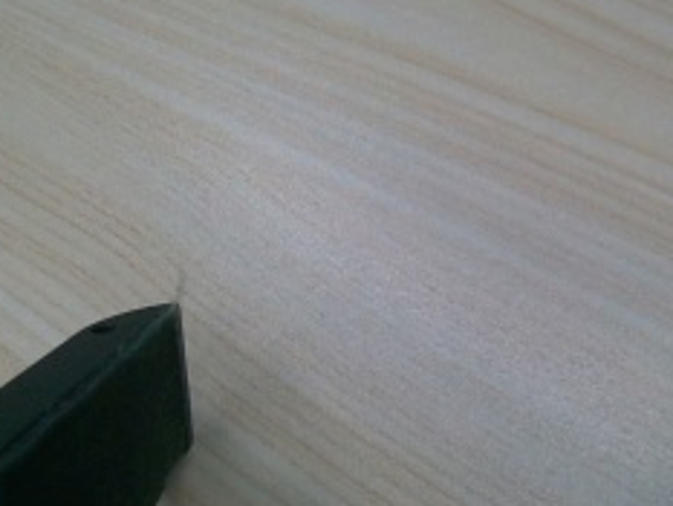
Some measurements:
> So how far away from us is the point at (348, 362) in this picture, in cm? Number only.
10.4
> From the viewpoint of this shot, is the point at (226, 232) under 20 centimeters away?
yep
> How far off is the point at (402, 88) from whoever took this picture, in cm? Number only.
13.2
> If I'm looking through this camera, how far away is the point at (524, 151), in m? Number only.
0.120
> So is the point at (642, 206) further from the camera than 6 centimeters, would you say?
yep
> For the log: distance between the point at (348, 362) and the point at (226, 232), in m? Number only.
0.035
